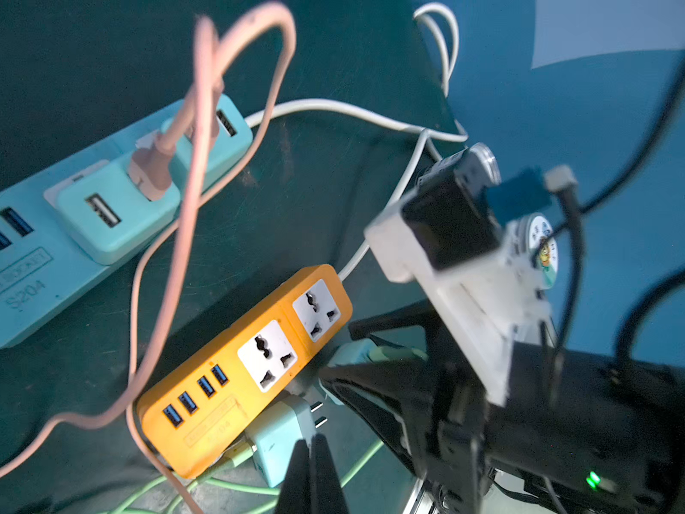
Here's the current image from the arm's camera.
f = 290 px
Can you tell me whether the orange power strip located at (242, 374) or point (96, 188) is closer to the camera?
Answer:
point (96, 188)
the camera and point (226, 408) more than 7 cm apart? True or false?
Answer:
true
